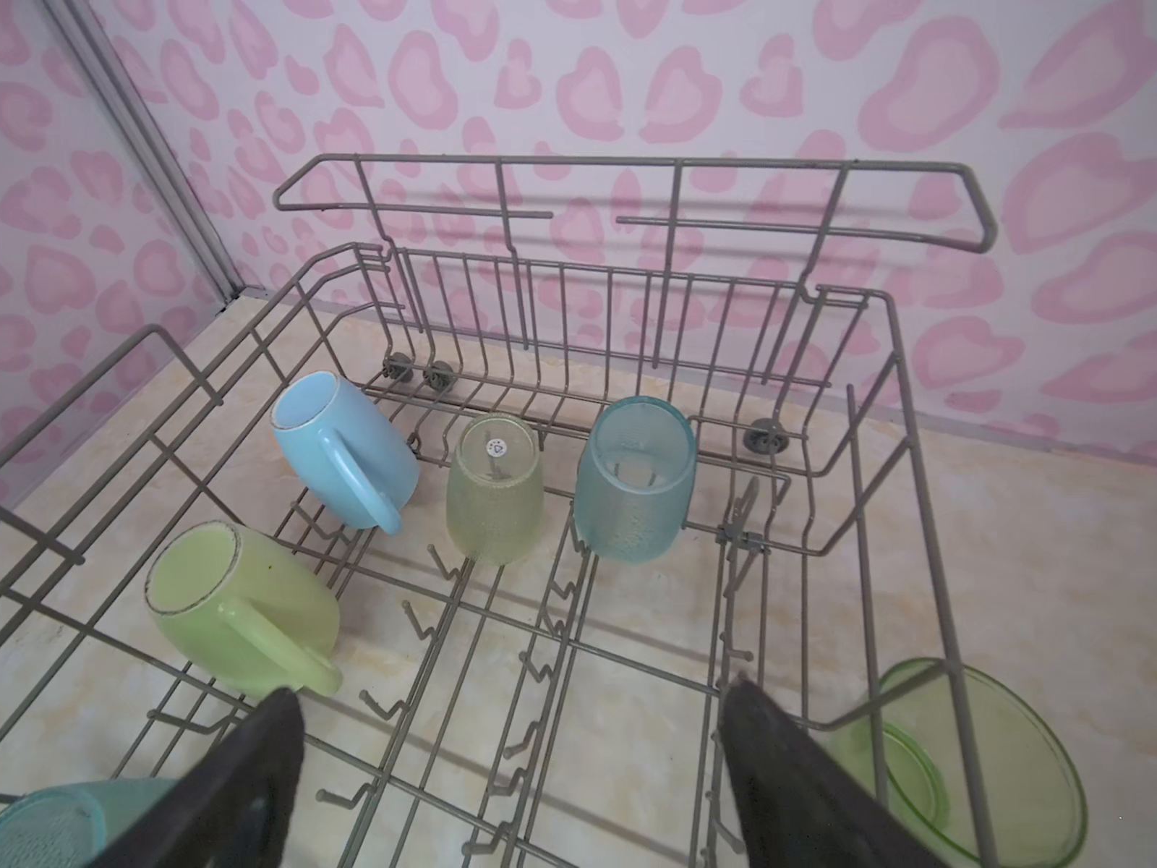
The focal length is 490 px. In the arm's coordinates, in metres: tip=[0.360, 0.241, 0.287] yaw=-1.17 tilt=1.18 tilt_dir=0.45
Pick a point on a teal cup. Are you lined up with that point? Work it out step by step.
Teal cup: at (634, 490)
Going straight down, the gripper lands at: (559, 831)
Offset right in the image ~ 0.058 m
Offset up in the image ~ 0.130 m
Image right, in the arm's axes = (cos(yaw), sin(yaw)) = (cos(-1.17), sin(-1.17)) = (0.390, -0.921)
Image up, in the arm's axes = (-sin(yaw), cos(yaw)) = (0.921, 0.390)
Move = offset right * image right + offset up * image up = 0.058 * (0.390, -0.921) + 0.130 * (0.921, 0.390) = (0.142, -0.003) m
Goal = tip + move = (0.360, 0.241) + (0.142, -0.003) = (0.502, 0.238) m
Distance to move = sqrt(0.142**2 + (-0.003)**2) = 0.142 m
Lined up (within 0.02 m)? 0.142 >= 0.02, so no
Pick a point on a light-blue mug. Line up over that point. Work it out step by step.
Light-blue mug: at (345, 447)
Going straight down, the gripper lands at: (559, 831)
Offset right in the image ~ -0.129 m
Offset up in the image ~ 0.196 m
Image right, in the arm's axes = (cos(yaw), sin(yaw)) = (cos(-1.17), sin(-1.17)) = (0.390, -0.921)
Image up, in the arm's axes = (-sin(yaw), cos(yaw)) = (0.921, 0.390)
Move = offset right * image right + offset up * image up = -0.129 * (0.390, -0.921) + 0.196 * (0.921, 0.390) = (0.130, 0.195) m
Goal = tip + move = (0.360, 0.241) + (0.130, 0.195) = (0.490, 0.436) m
Distance to move = sqrt(0.130**2 + 0.195**2) = 0.234 m
Already lined up (within 0.02 m)? 0.234 >= 0.02, so no
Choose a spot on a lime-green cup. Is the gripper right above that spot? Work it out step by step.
Lime-green cup: at (244, 610)
Going straight down, the gripper lands at: (559, 831)
Offset right in the image ~ -0.162 m
Offset up in the image ~ 0.086 m
Image right, in the arm's axes = (cos(yaw), sin(yaw)) = (cos(-1.17), sin(-1.17)) = (0.390, -0.921)
Image up, in the arm's axes = (-sin(yaw), cos(yaw)) = (0.921, 0.390)
Move = offset right * image right + offset up * image up = -0.162 * (0.390, -0.921) + 0.086 * (0.921, 0.390) = (0.016, 0.183) m
Goal = tip + move = (0.360, 0.241) + (0.016, 0.183) = (0.376, 0.424) m
Distance to move = sqrt(0.016**2 + 0.183**2) = 0.184 m
Lined up (within 0.02 m)? 0.184 >= 0.02, so no
